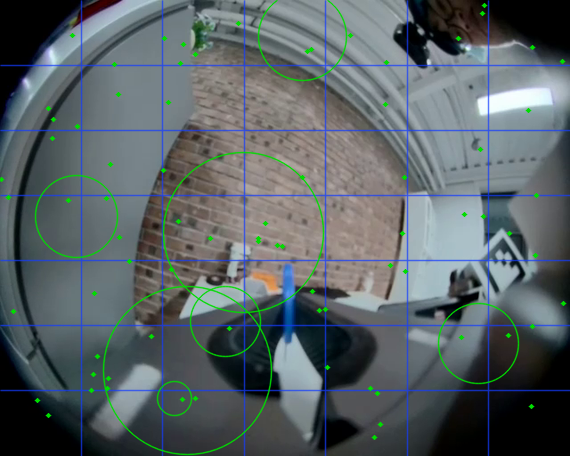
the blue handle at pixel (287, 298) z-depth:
9.9 centimetres
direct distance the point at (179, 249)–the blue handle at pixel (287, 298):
63.7 centimetres
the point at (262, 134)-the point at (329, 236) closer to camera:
the point at (262, 134)
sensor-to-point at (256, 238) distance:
66.0 centimetres
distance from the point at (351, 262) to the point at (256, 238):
73.6 centimetres
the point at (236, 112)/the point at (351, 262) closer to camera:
the point at (236, 112)
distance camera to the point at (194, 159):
52.8 centimetres
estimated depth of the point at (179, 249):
51.3 centimetres
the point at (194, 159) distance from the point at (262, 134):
38.6 centimetres
